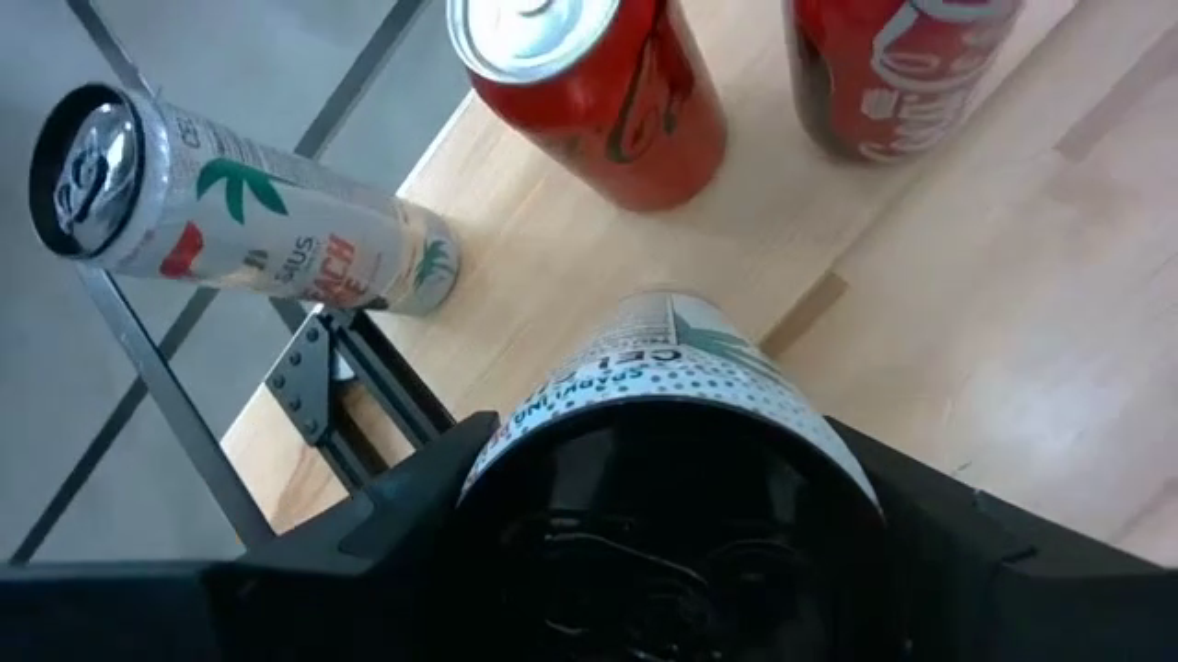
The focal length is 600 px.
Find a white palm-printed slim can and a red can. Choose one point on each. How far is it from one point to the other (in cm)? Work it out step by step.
White palm-printed slim can: pixel (166, 201), depth ~ 17.1 cm
Red can: pixel (586, 67), depth ~ 15.4 cm
Difference in the image plane ~ 12.6 cm
Depth difference = 17.1 - 15.4 = 1.7 cm
Straight-line distance = sqrt(difference in the image plane**2 + depth difference**2) = sqrt(12.6**2 + 1.7**2) = 12.7 cm
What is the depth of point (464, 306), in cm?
30.5
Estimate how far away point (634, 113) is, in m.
0.176
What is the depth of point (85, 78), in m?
2.012
